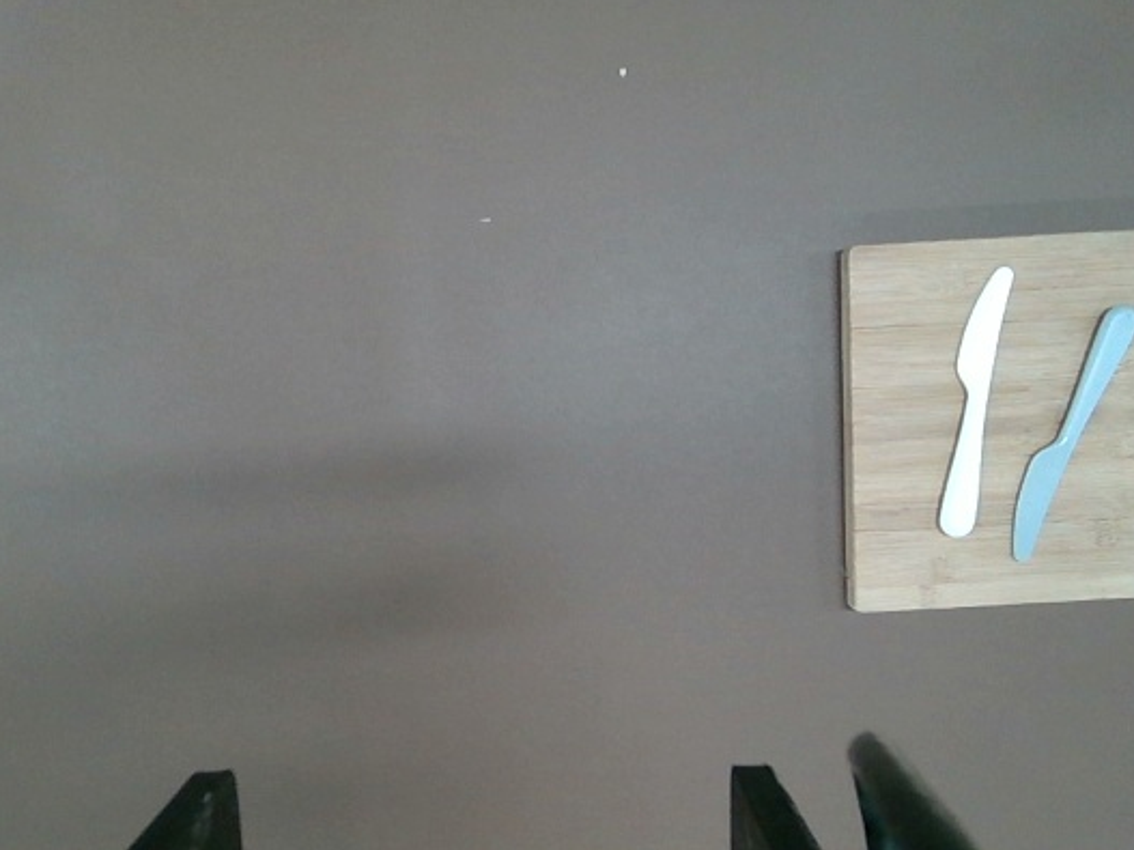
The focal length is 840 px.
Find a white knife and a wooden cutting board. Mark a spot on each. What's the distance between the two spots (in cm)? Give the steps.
White knife: pixel (975, 356), depth ≈ 52.6 cm
Wooden cutting board: pixel (1132, 526), depth ≈ 54.1 cm
Gap across the image ≈ 15.6 cm
Depth gap = 54.1 - 52.6 = 1.5 cm
Straight-line distance = √(gap across the image² + depth gap²) = √(15.6² + 1.5²) = 15.7 cm
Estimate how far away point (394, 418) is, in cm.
54.7
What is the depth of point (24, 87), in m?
0.527
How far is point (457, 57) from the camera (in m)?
0.523
